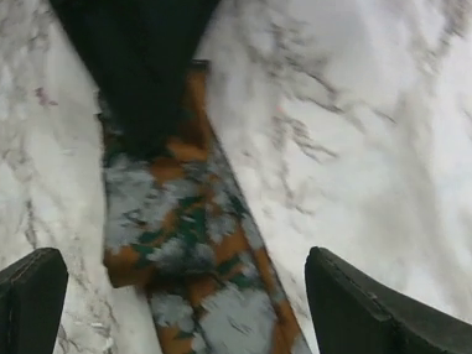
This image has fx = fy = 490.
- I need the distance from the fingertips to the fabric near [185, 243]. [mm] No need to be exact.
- 42 mm
